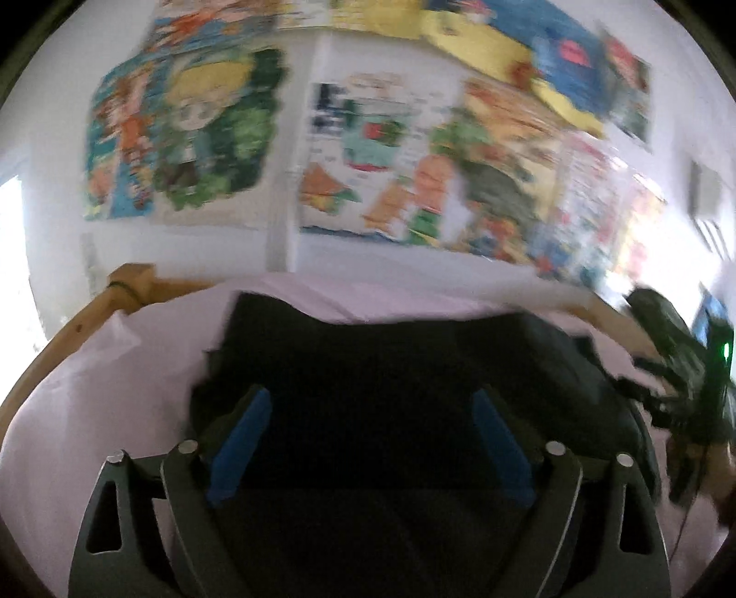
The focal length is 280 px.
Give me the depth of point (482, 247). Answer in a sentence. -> Point (482, 247) has a depth from the camera of 54.2 centimetres.
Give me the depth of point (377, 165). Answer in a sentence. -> Point (377, 165) has a depth from the camera of 43.4 centimetres.
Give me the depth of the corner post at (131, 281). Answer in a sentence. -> The corner post at (131, 281) has a depth from the camera of 39.2 centimetres.
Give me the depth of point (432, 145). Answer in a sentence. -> Point (432, 145) has a depth from the camera of 42.6 centimetres.
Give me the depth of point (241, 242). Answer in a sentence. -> Point (241, 242) has a depth from the camera of 47.5 centimetres.
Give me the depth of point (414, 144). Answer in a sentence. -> Point (414, 144) has a depth from the camera of 42.3 centimetres.
